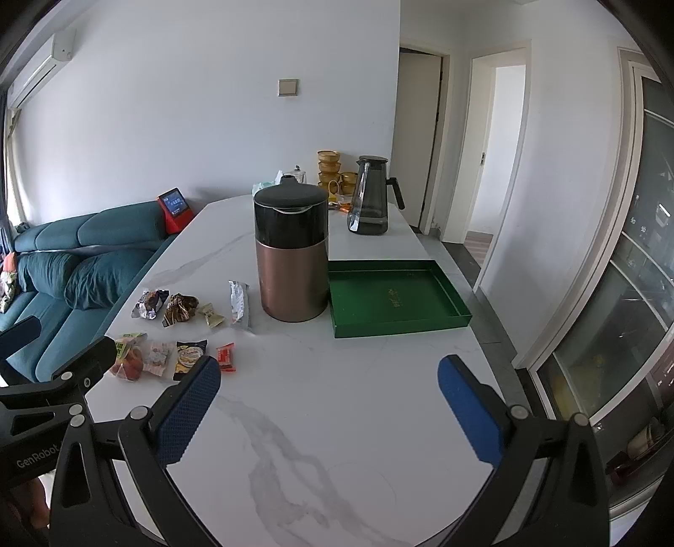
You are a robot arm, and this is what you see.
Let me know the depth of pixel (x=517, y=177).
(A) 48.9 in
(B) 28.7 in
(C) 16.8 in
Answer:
(A)
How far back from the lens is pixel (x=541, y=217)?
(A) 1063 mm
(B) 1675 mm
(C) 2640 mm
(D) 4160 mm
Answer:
(A)
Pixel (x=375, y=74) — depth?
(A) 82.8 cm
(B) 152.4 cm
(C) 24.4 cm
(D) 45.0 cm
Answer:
(A)
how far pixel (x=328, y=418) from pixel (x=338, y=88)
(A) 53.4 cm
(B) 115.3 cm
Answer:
(B)
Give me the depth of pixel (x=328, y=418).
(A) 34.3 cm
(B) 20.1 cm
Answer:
(A)
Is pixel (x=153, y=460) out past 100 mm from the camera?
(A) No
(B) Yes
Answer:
(A)
